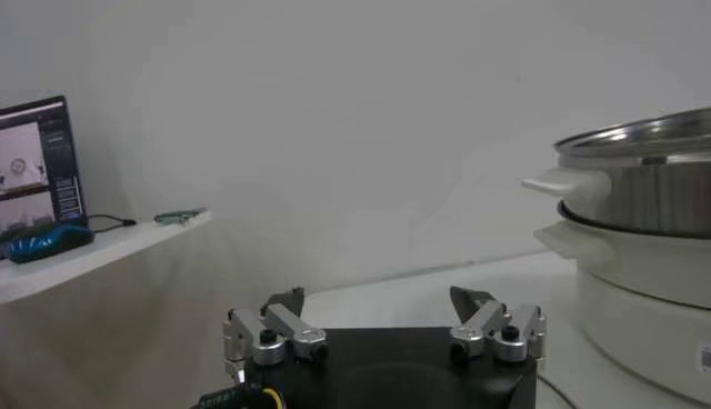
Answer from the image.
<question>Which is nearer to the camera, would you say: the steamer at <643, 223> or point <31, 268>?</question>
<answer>the steamer at <643, 223></answer>
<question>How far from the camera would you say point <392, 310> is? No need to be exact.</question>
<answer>56 centimetres</answer>
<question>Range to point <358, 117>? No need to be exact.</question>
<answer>67 centimetres</answer>
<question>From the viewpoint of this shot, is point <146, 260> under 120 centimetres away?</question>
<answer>yes</answer>
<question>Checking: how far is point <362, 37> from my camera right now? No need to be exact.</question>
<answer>64 centimetres</answer>
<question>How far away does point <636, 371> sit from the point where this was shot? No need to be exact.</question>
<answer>32 centimetres</answer>
